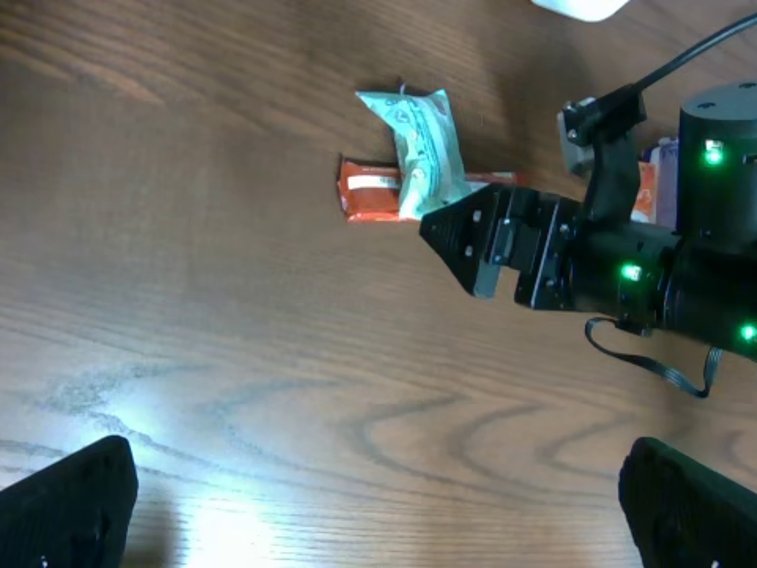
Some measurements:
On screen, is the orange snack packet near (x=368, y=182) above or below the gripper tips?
In the camera image, the orange snack packet near (x=368, y=182) is above the gripper tips.

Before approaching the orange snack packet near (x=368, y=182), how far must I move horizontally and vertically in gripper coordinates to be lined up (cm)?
It's 0.5 centimetres left and 3.2 centimetres down in the gripper's frame.

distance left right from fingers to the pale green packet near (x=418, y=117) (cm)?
Around 3.3 centimetres right.

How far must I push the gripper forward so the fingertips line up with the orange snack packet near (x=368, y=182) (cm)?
Roughly 32.7 centimetres.

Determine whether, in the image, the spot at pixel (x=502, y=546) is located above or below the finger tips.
In the image, the spot at pixel (x=502, y=546) is below the finger tips.

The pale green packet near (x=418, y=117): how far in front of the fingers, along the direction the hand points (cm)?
33.0 centimetres from the fingertips.

